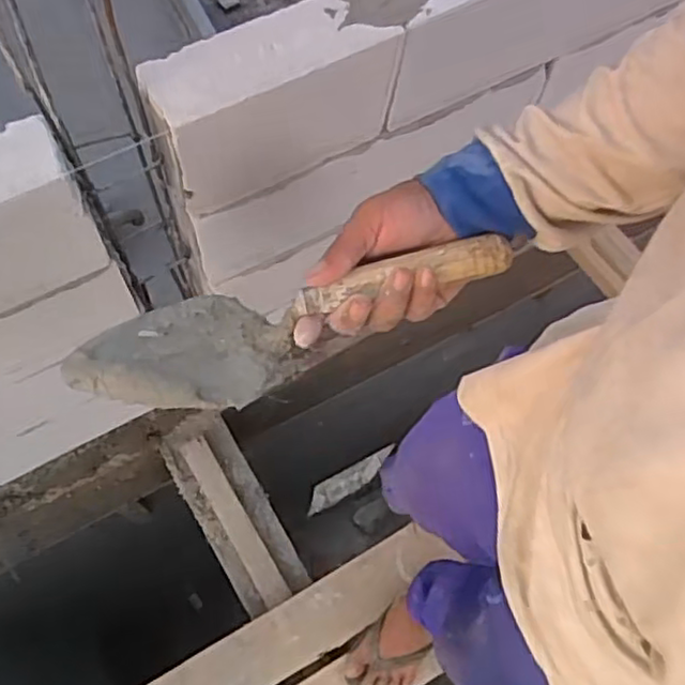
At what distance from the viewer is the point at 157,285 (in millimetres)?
1112

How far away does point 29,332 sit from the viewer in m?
0.928

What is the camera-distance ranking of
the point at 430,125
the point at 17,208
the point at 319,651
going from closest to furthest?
the point at 17,208
the point at 430,125
the point at 319,651

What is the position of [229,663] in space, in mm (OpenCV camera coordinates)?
(-198, 546, 1234)

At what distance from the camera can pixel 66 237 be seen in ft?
2.588

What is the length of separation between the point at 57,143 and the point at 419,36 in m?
0.435

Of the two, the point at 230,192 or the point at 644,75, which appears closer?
the point at 644,75

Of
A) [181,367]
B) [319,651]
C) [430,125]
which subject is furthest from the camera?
[319,651]

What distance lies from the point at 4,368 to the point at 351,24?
25.85 inches

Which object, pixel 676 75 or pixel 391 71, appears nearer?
pixel 676 75

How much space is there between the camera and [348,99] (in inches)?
34.16

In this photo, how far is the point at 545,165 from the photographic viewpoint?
45.6 cm

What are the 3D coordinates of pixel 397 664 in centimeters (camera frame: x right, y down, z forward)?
(8.6, 53.2, 122.0)

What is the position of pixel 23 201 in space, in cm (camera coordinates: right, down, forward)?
(-32.9, -14.6, 70.3)

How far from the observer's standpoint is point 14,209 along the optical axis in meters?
0.703

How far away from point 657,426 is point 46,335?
857 mm

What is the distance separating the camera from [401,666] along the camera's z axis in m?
1.218

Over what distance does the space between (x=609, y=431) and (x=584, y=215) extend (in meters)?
0.194

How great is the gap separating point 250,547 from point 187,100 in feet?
2.991

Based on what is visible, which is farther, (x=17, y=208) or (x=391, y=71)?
(x=391, y=71)

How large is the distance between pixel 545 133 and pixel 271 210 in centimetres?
58.5

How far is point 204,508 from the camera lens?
139.4 cm

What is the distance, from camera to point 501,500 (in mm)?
603
